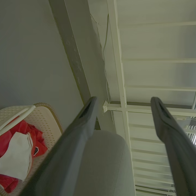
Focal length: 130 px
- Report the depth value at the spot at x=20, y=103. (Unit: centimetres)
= 51.2
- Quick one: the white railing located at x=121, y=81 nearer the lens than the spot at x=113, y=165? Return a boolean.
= false
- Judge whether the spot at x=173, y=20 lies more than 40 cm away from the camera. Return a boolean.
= true
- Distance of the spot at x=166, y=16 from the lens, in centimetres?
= 73.9
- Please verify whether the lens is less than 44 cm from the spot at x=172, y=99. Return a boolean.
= false
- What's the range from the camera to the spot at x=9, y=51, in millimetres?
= 464
